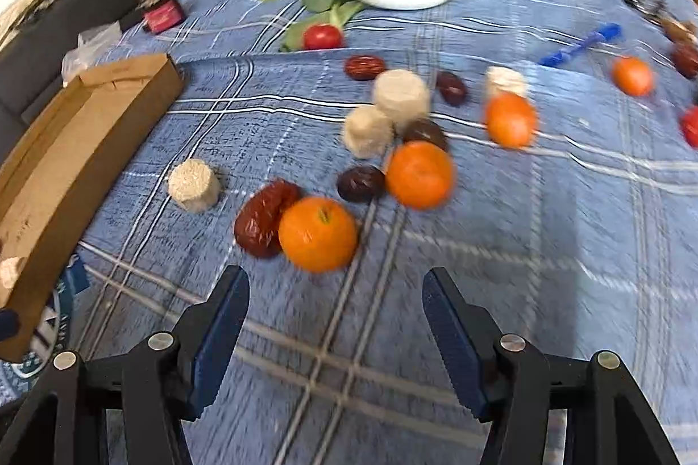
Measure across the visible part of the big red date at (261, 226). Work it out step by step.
Physical span ≈ 4.4 cm
Opposite edges: (250, 255), (281, 178)
Span in the image = √((281 - 250)² + (255 - 178)²) = 83 px
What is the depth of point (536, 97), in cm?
20.4
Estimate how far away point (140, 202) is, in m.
0.225
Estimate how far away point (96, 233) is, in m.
0.218
